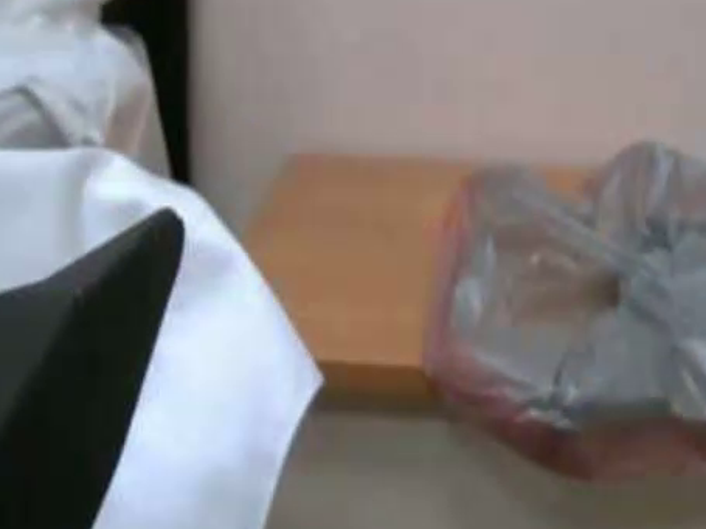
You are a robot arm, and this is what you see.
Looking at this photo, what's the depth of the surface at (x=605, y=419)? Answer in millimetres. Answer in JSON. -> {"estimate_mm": 341}
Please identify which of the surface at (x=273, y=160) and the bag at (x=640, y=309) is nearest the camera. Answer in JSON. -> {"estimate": "bag at (x=640, y=309)"}
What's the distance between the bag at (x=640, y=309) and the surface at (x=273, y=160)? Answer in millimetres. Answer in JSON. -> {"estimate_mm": 436}
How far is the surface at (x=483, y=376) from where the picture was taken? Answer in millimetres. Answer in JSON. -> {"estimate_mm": 360}
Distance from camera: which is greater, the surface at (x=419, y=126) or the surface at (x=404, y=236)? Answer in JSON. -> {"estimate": "surface at (x=419, y=126)"}
